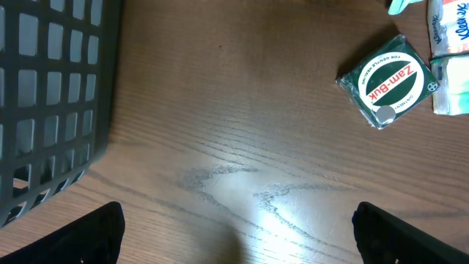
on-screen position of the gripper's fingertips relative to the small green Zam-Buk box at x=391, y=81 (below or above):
below
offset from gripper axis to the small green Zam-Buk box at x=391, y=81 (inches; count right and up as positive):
+5.6, +0.8
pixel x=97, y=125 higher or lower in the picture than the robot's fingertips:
higher
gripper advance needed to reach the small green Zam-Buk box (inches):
5.6
